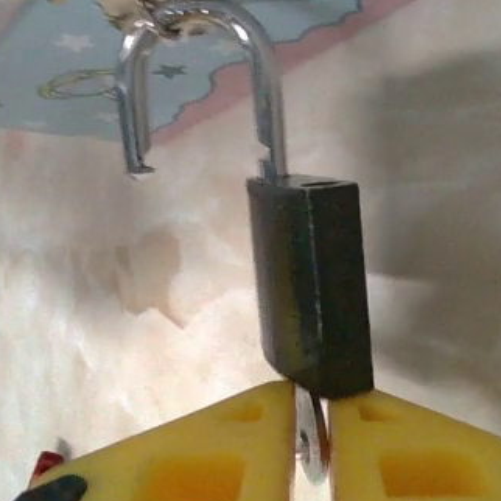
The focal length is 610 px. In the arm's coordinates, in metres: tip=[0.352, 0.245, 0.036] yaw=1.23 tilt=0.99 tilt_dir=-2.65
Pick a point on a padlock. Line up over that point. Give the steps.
Padlock: at (308, 280)
Spot straight below the gripper: (412, 391)
Error right in the picture ≈ 0.008 m, after correcting for the viewing angle (in raw pixels, the point is left of the landing spot)
Error up in the picture ≈ 0.020 m
Picture right, in the arm's axes = (cos(yaw), sin(yaw)) = (cos(1.23), sin(1.23)) = (0.334, 0.942)
Picture up, in the arm's axes = (-sin(yaw), cos(yaw)) = (-0.942, 0.334)
Move = error right × picture right + error up × picture up = 0.008 × (0.334, 0.942) + 0.020 × (-0.942, 0.334) = (-0.016, 0.014) m
New position = tip + move = (0.352, 0.245) + (-0.016, 0.014) = (0.336, 0.259) m
Distance to move = √((-0.016)² + 0.014²) = 0.021 m
Already lined up (within 0.02 m)? 0.021 ≥ 0.02, so no
